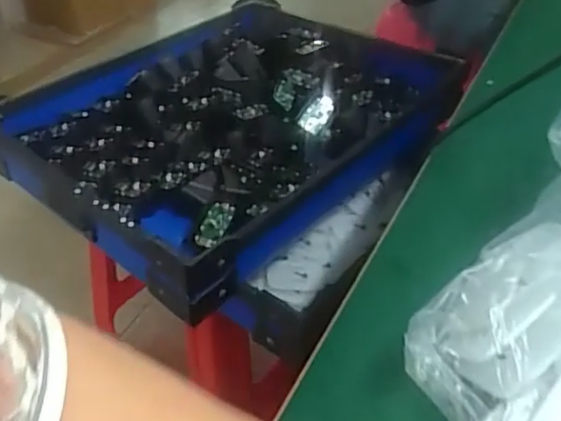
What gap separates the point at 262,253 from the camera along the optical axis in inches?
26.26

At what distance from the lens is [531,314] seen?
0.374m

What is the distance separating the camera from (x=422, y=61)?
3.034 ft

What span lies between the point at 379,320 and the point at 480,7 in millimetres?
884

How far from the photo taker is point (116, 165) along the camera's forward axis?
0.762 meters

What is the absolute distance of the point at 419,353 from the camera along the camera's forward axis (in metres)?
0.369

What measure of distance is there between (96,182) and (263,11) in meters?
0.507

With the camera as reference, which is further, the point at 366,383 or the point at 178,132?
the point at 178,132

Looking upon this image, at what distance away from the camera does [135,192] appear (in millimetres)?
727

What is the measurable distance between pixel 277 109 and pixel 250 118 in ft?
0.156

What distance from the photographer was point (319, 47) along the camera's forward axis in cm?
95.9

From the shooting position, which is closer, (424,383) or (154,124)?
(424,383)

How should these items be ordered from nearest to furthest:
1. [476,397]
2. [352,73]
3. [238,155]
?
[476,397] → [238,155] → [352,73]

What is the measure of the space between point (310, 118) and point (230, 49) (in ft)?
0.752

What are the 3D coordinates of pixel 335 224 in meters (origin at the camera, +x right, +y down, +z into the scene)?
(0.070, 0.014, 0.822)

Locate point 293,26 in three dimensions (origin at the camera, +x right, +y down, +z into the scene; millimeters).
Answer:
(21, -329, 1028)

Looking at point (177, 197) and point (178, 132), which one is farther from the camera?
point (178, 132)

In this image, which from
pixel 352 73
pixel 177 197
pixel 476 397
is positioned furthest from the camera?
pixel 352 73

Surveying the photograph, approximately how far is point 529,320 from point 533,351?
1.9 centimetres

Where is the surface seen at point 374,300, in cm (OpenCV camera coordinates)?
(6.2, 5.9, 42.5)

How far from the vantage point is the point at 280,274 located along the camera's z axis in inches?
29.40

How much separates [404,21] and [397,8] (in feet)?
0.229

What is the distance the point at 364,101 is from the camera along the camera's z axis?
911 mm
